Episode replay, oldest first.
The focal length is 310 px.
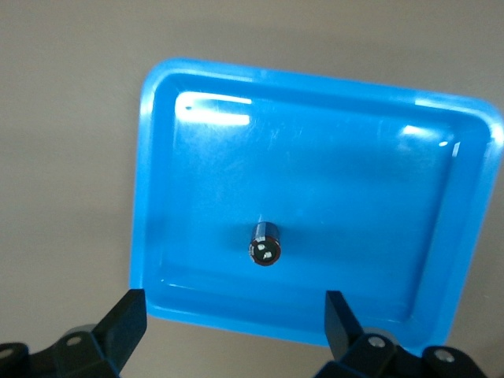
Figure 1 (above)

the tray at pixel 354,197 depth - 32.0 centimeters
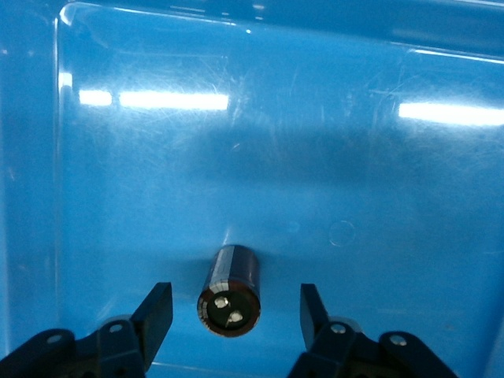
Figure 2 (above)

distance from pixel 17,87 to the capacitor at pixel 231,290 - 14.6 centimeters
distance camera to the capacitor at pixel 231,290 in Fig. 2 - 13.9 centimeters
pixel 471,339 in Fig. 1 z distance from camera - 34.3 centimeters
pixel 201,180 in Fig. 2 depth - 17.8 centimeters
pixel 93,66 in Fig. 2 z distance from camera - 16.5 centimeters
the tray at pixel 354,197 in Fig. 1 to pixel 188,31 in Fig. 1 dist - 23.8 centimeters
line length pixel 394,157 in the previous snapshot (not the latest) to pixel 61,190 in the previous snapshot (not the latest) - 35.9 centimeters
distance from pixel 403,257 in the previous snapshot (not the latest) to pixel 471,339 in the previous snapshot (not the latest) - 12.9 centimeters
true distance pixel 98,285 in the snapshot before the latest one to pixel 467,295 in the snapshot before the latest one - 41.9 centimeters
